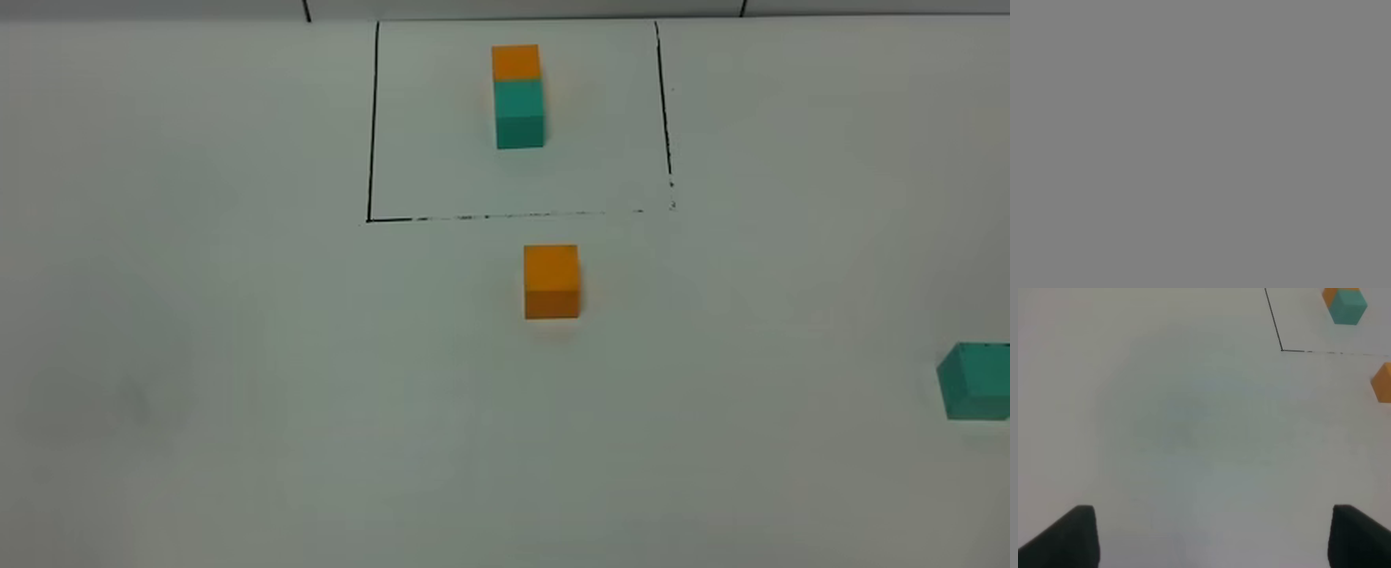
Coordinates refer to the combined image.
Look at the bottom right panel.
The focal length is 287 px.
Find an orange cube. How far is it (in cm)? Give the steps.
Location: (1382, 382)
Opposite edges: (1380, 368), (1380, 401)
Apparent span = 401 - 368 = 33 px
Actual span ≈ 4.5 cm
Distance from the camera = focal length * actual span / apparent span = 287 * 4.5 / 33 = 39.1 cm
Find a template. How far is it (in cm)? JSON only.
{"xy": [1303, 323], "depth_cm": 48.6}
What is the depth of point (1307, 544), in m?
0.287
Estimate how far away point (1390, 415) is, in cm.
38.5
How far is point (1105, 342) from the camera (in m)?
0.424
